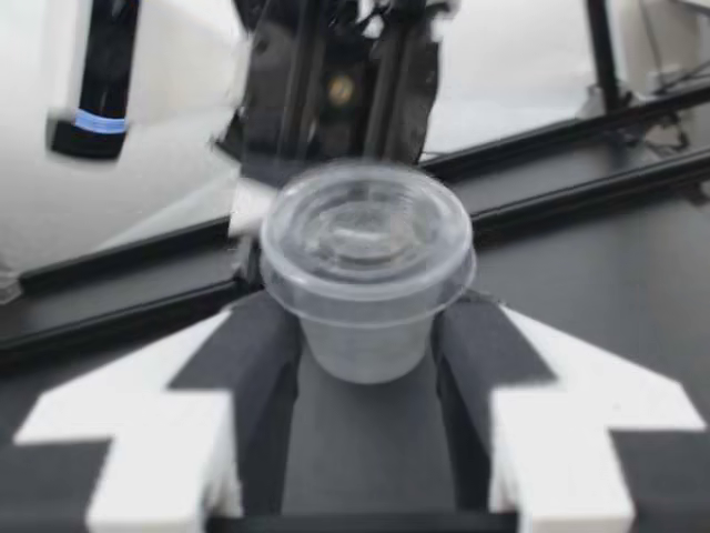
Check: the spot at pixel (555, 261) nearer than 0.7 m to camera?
yes
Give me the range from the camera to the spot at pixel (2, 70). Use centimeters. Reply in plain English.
The spot at pixel (2, 70) has a depth from the camera of 82 cm.
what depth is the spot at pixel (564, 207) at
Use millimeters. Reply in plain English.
Looking through the camera, the spot at pixel (564, 207) is about 618 mm away.
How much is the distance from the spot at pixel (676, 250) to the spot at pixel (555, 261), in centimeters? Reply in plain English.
The vector from the spot at pixel (676, 250) to the spot at pixel (555, 261) has a length of 9 cm.
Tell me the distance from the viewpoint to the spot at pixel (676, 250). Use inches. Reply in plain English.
The depth of the spot at pixel (676, 250) is 21 in.
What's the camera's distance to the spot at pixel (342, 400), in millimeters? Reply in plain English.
Measured from the camera, the spot at pixel (342, 400) is 482 mm away.
